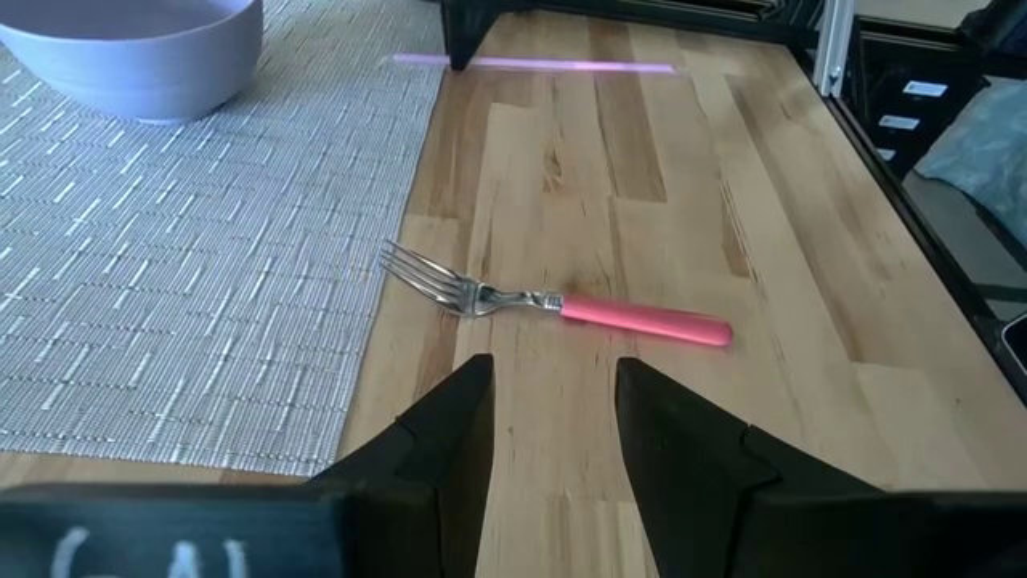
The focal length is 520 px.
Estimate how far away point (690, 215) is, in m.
0.361
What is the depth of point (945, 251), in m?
0.363
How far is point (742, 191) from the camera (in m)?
0.387
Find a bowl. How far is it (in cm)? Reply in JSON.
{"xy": [151, 58], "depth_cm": 29.0}
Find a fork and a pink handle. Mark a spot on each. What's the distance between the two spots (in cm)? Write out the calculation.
Fork: pixel (469, 297), depth: about 28.8 cm
Pink handle: pixel (694, 328), depth: about 28.2 cm
Difference across the image: about 12.4 cm
Depth difference = 28.8 - 28.2 = 0.6 cm
Straight-line distance = sqrt(difference across the image^2 + depth difference^2) = sqrt(12.4^2 + 0.6^2) = 12.4 cm
